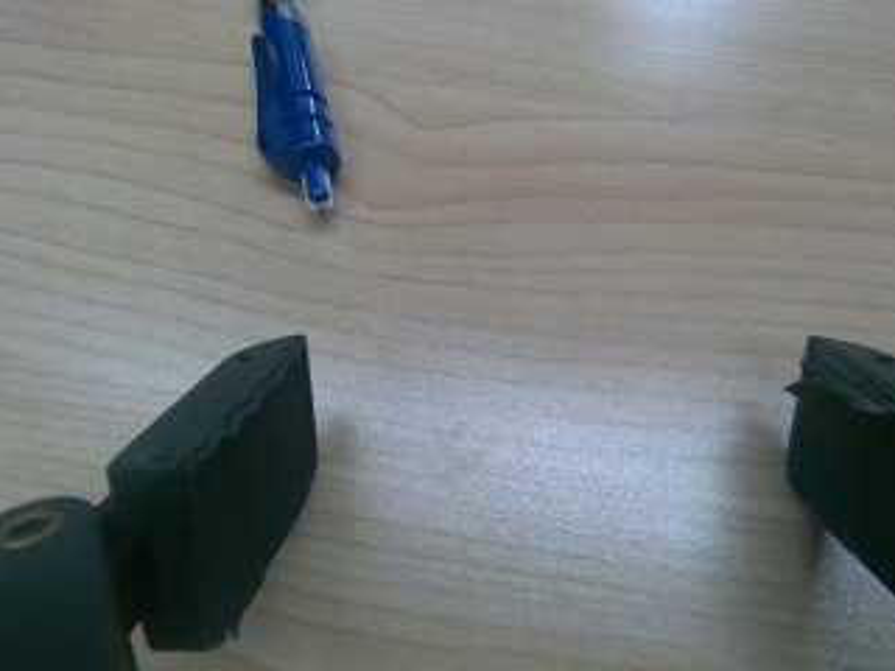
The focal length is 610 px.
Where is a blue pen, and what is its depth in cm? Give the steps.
Position in the image: (297, 132)
Opposite edges: (257, 113), (326, 99)
Span in pixels = sqrt((326 - 257)^2 + (113 - 99)^2) = 70 px
Actual span ≈ 1.5 cm
Depth = focal length * actual span / span in pixels = 610 * 1.5 / 70 = 13.1 cm
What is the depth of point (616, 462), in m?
0.103
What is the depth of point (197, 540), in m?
0.061
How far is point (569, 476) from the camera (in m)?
0.102
